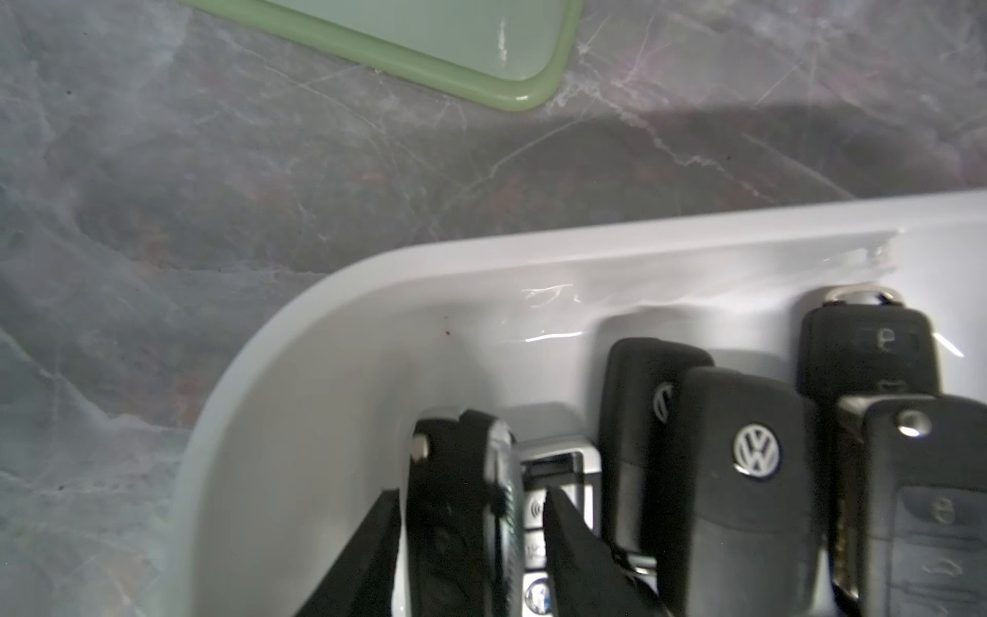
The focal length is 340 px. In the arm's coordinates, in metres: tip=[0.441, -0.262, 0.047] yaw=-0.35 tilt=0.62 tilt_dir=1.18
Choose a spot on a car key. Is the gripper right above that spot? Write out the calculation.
Car key: pixel (453, 482)
Spot straight below the gripper: (478, 505)
Offset right in the image ≈ -0.006 m
Offset up in the image ≈ 0.007 m
Image right, in the arm's axes = (cos(yaw), sin(yaw)) = (cos(-0.35), sin(-0.35)) = (0.939, -0.343)
Image up, in the arm's axes = (-sin(yaw), cos(yaw)) = (0.343, 0.939)
Move = offset right * image right + offset up * image up = -0.006 * (0.939, -0.343) + 0.007 * (0.343, 0.939) = (-0.003, 0.009) m
New position = tip + move = (0.441, -0.262) + (-0.003, 0.009) = (0.438, -0.253) m
Length of the move = sqrt((-0.003)^2 + 0.009^2) = 0.009 m
Lined up (within 0.02 m)? 0.009 < 0.02, so yes
